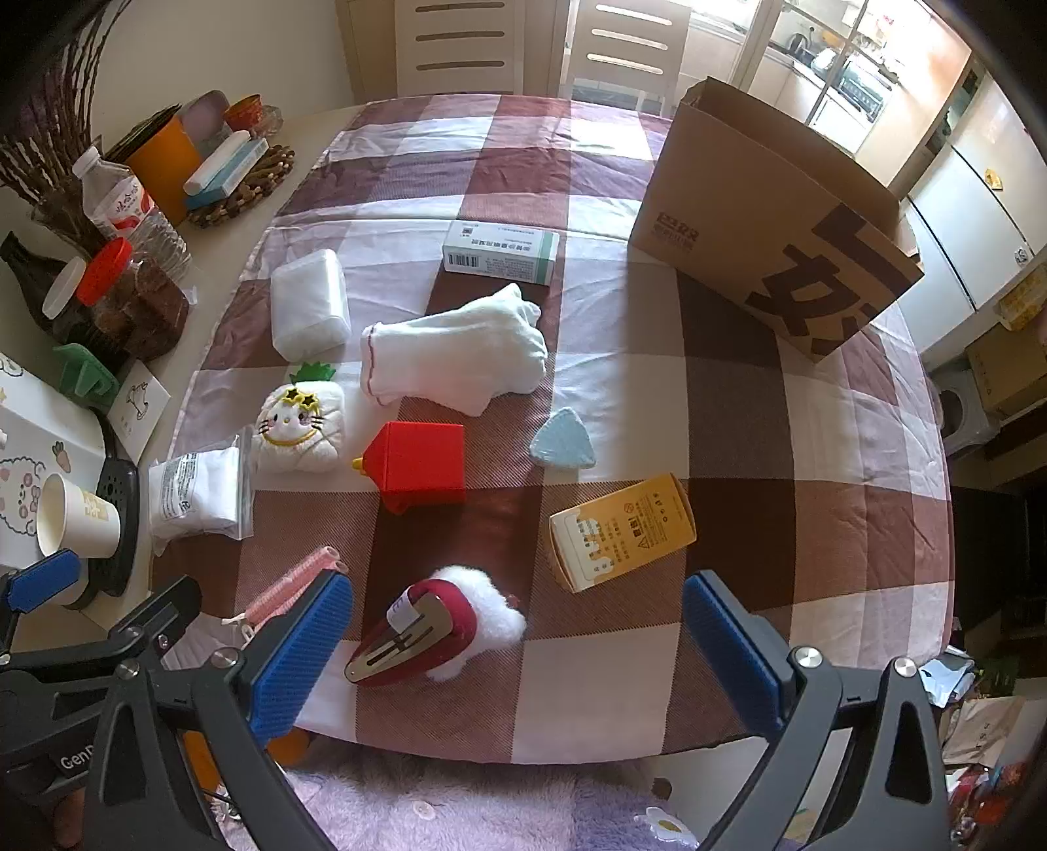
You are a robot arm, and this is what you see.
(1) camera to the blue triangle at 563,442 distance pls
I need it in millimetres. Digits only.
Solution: 254
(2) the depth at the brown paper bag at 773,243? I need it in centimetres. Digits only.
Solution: 23.7
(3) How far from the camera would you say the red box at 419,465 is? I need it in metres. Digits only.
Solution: 0.219
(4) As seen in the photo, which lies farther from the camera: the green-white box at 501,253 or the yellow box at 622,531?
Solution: green-white box
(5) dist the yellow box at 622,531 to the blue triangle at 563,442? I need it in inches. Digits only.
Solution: 2.7
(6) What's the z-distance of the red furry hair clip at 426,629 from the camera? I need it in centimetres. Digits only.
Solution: 19.8
